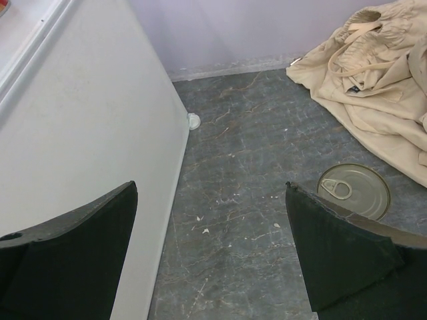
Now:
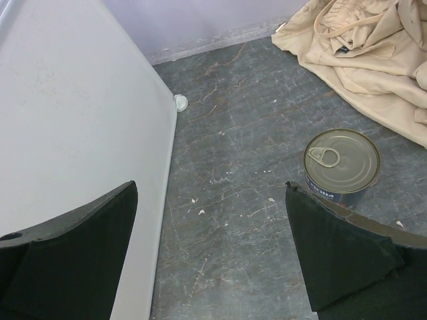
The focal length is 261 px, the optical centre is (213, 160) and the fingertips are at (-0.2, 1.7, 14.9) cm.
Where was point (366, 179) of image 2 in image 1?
[377, 214]
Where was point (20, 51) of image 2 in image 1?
[65, 58]
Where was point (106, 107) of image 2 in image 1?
[129, 118]
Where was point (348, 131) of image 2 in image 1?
[361, 166]
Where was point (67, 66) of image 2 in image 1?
[101, 76]
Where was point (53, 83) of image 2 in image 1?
[87, 91]
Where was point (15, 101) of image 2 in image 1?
[53, 104]
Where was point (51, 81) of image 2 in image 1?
[85, 89]
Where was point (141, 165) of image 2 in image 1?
[152, 177]
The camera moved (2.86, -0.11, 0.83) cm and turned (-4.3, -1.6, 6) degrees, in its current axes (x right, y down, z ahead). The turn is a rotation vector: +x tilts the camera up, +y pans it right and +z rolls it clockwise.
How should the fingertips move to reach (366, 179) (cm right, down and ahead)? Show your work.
In image 1: (377, 214)
Lens distortion: small
With the camera's turn undone = (377, 214) rotated by (4.3, 1.6, -6) degrees = (389, 177)
Parallax in x = 389 − 366 = 23 px
Pixels from centre = 389 − 213 = 176 px
Depth = (focal length × move right − pixels from centre × move ahead) ÷ parallax = (261 × 2.86 − 176 × 0.83) ÷ 23 = (746.46 − 146.08) ÷ 23 = 600.38 ÷ 23 = 26.1 cm
Right of the camera ≈ 15.5 cm
Down from the camera ≈ 1.8 cm
From the fingertips = (right, down, depth) − fingertips = (15.5, 1.8, 26.1) − (-0.2, 1.7, 14.9) = (15.7, 0.1, 11.2) cm
Between the fingers? no
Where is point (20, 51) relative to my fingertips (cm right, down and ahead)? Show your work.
In image 1: (65, 58)
Lens distortion: small
With the camera's turn undone = (65, 58) rotated by (4.3, 1.6, -6) degrees = (59, 53)
Parallax in x = 59 − 20 = 39 px
Pixels from centre = 59 − 213 = -154 px
Depth = (focal length × move right − pixels from centre × move ahead) ÷ parallax = (261 × 2.86 − (-154) × 0.83) ÷ 39 = (746.46 − (-127.82)) ÷ 39 = 874.28 ÷ 39 = 22.4 cm
Right of the camera ≈ -16.8 cm
Down from the camera ≈ -9.5 cm
From the fingertips = (right, down, depth) − fingertips = (-16.8, -9.5, 22.4) − (-0.2, 1.7, 14.9) = (-16.6, -11.2, 7.5) cm
Between the fingers? no
